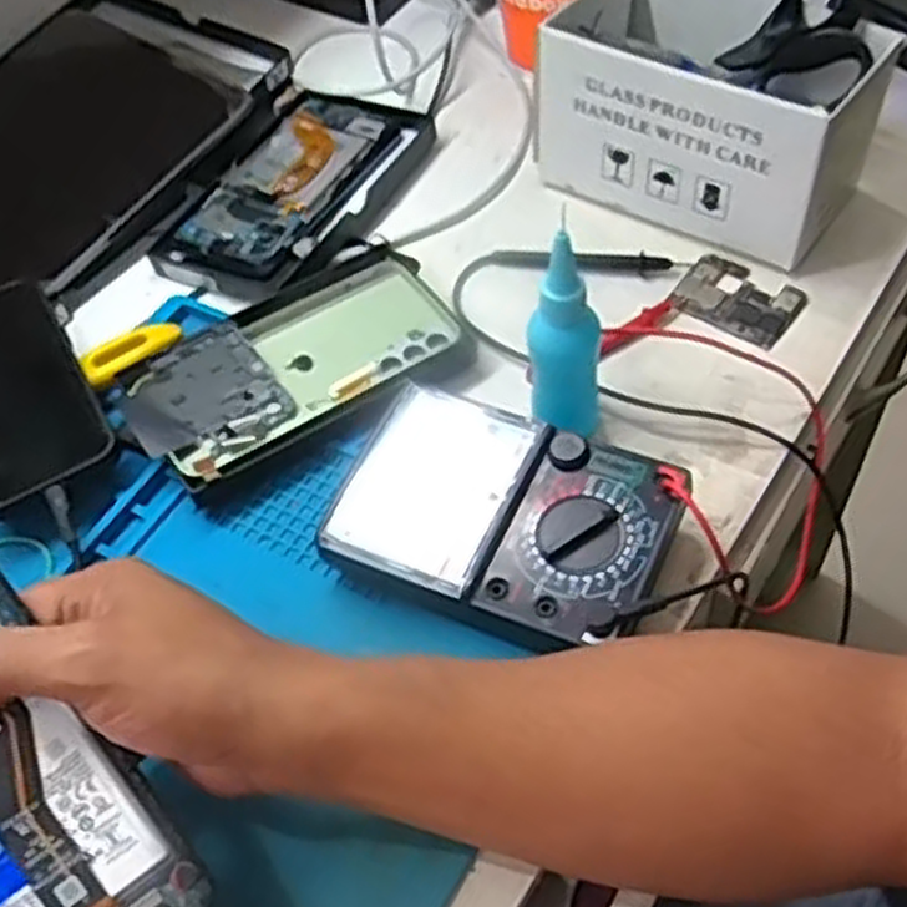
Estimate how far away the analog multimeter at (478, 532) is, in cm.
46.4
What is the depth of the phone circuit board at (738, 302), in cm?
56.5
